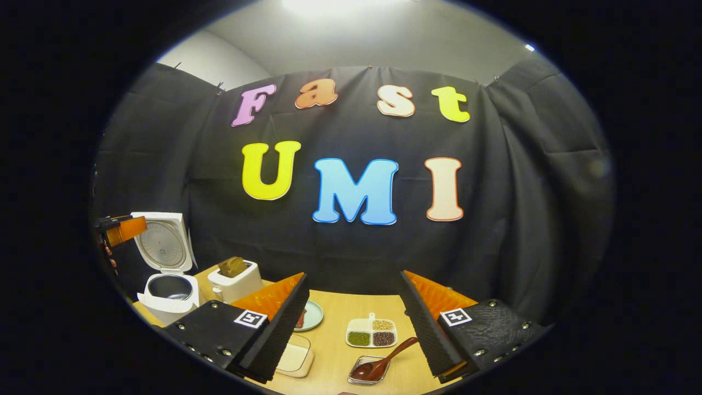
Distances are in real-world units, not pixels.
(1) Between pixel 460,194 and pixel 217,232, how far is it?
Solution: 55.4 inches
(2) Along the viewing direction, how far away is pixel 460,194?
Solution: 29.8 inches
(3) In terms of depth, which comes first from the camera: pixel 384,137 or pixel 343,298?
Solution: pixel 343,298
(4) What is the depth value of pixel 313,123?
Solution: 33.1 inches
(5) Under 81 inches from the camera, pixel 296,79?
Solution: yep
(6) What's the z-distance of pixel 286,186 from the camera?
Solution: 32.7 inches
